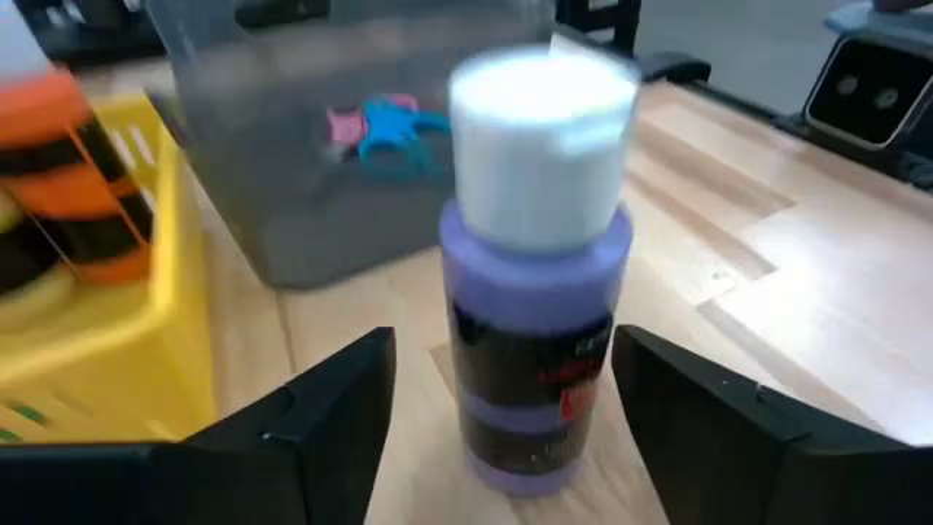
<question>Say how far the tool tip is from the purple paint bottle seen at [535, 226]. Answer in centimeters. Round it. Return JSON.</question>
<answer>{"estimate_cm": 5}</answer>
